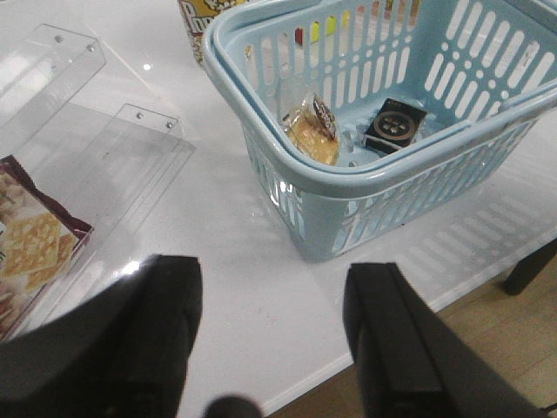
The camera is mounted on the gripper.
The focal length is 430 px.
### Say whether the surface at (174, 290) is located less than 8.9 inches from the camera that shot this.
yep

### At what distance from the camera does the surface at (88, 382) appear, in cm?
Somewhere near 7.2 centimeters.

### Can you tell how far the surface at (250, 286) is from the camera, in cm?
That's 43.5 centimeters.

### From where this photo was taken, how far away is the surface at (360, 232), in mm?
It's 416 millimeters away.

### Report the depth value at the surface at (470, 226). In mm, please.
The surface at (470, 226) sits about 472 millimeters away.

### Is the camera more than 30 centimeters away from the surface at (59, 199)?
yep

